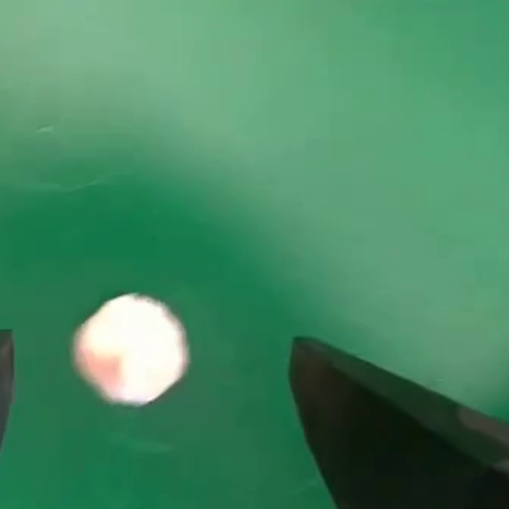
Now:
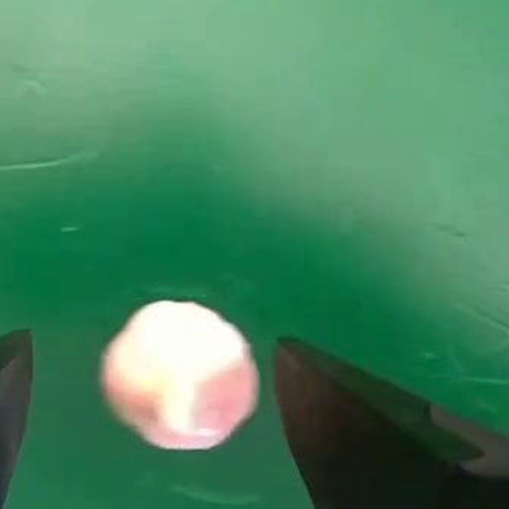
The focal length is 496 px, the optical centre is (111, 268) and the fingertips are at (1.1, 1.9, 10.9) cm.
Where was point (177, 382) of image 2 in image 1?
[129, 358]
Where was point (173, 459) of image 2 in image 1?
[120, 416]
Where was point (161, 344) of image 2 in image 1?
[123, 327]
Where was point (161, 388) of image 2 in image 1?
[117, 361]
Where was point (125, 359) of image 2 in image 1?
[93, 338]
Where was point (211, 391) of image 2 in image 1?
[153, 365]
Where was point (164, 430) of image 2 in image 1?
[115, 393]
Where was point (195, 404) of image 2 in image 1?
[140, 375]
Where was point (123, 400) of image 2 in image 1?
[88, 369]
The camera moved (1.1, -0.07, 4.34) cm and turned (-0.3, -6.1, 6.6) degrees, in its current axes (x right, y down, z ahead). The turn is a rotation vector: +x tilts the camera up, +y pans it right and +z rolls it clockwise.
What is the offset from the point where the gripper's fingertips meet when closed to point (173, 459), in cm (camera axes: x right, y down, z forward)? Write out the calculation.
Match in image 1: (120, 416)
Lens distortion: small
With the camera's turn undone = (120, 416) rotated by (0.3, 6.1, -6.6) degrees = (190, 409)
Disparity in y = 409 - 459 = -50 px
Pixels from centre = 409 - 268 = 141 px
Depth = (focal length * move down - pixels from centre * move ahead) / disparity = (496 * (-0.07) - 141 * 4.34) / (-50) = (-34.72 - 611.94) / (-50) = -646.66 / (-50) = 12.9 cm
Right of the camera = (x - centre x) * depth / focal length = (173 - 111) * 12.9 / 496 = 1.6 cm
Down from the camera = (y - centre y) * depth / focal length = (459 - 268) * 12.9 / 496 = 5.0 cm
Offset = (right, down, depth) - fingertips = (1.6, 5.0, 12.9) - (1.1, 1.9, 10.9) = (0.5, 3.1, 2.0) cm
If I closed now, would that point be between the fingertips? no
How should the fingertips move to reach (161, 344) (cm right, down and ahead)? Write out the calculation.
Match in image 1: (123, 327)
Lens distortion: small
With the camera's turn undone = (123, 327) rotated by (0.3, 6.1, -6.6) degrees = (183, 320)
Disparity in y = 320 - 344 = -24 px
Pixels from centre = 320 - 268 = 52 px
Depth = (focal length * move down - pixels from centre * move ahead) / disparity = (496 * (-0.07) - 52 * 4.34) / (-24) = (-34.72 - 225.68) / (-24) = -260.4 / (-24) = 10.8 cm
Right of the camera = (x - centre x) * depth / focal length = (161 - 111) * 10.8 / 496 = 1.1 cm
Down from the camera = (y - centre y) * depth / focal length = (344 - 268) * 10.8 / 496 = 1.7 cm
Offset = (right, down, depth) - fingertips = (1.1, 1.7, 10.8) - (1.1, 1.9, 10.9) = (0.0, -0.2, -0.1) cm
If I closed now, would that point be between the fingertips? yes
